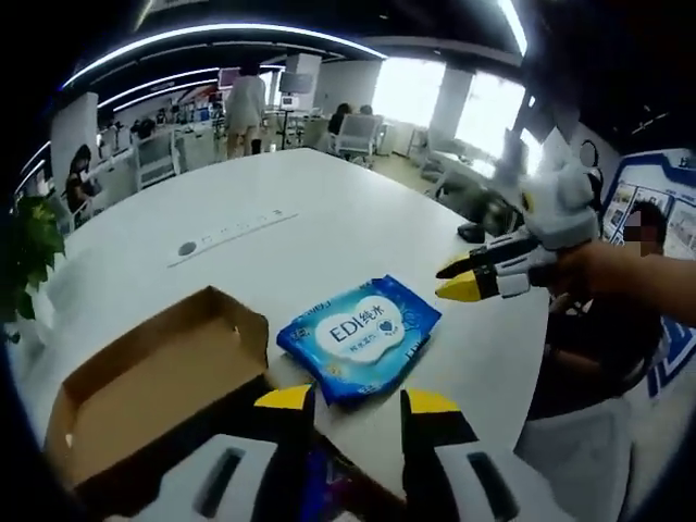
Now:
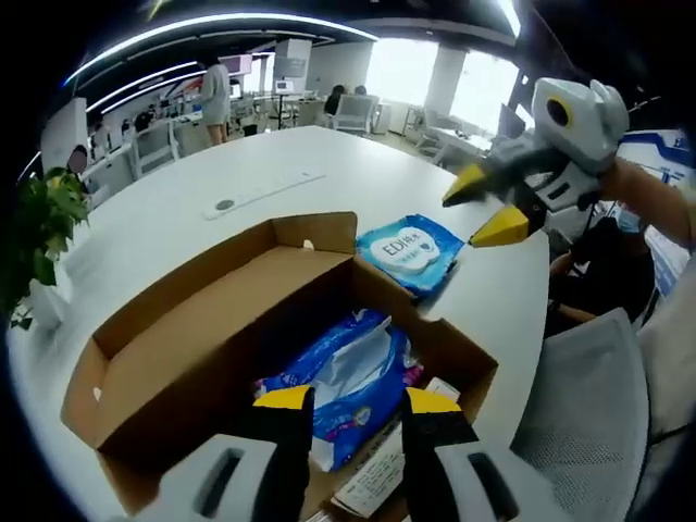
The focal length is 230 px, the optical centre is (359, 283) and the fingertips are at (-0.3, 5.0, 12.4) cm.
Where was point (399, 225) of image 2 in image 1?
[360, 294]
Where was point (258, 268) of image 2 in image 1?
[197, 344]
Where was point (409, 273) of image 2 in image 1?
[359, 365]
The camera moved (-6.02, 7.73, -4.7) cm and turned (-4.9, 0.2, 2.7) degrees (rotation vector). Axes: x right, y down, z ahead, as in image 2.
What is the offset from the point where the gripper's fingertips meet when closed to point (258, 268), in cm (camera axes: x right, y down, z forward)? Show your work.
In image 1: (197, 344)
Lens distortion: too large to triangulate
Depth ≈ 23.8 cm
Right of the camera ≈ -11.3 cm
Down from the camera ≈ -1.8 cm
Offset = (right, down, depth) - fingertips = (-11.3, -1.8, 23.8) - (-0.3, 5.0, 12.4) = (-11.0, -6.8, 11.4) cm
Would closing now pinch that exact spot? no
